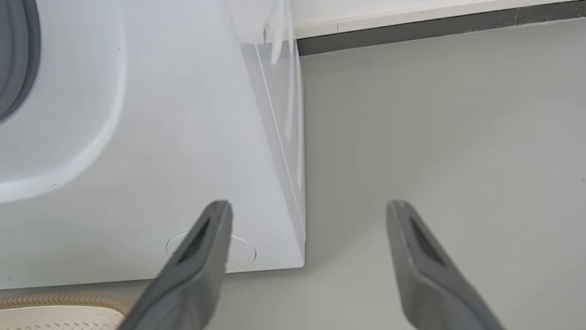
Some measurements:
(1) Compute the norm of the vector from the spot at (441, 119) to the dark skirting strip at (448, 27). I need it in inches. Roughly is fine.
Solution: 12 inches
